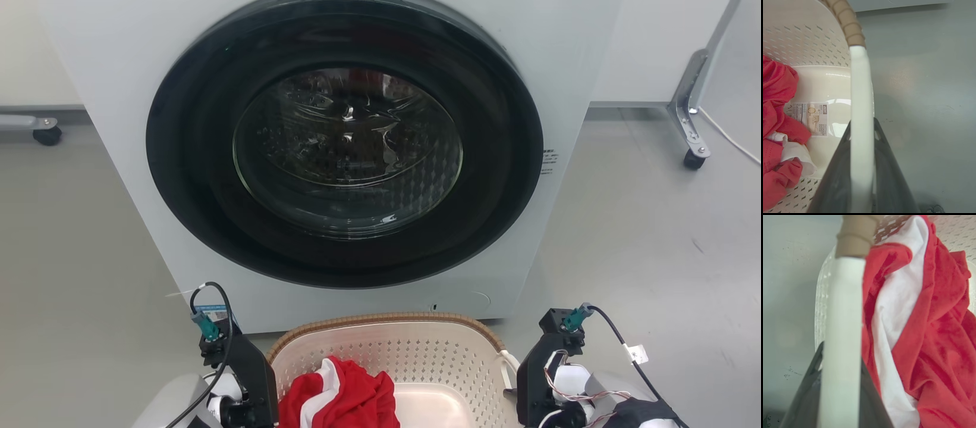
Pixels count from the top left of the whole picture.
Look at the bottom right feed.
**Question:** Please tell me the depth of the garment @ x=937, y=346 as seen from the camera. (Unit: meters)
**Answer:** 0.148

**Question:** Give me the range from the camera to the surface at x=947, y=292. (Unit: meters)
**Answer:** 0.157

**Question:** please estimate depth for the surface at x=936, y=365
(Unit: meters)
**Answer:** 0.142

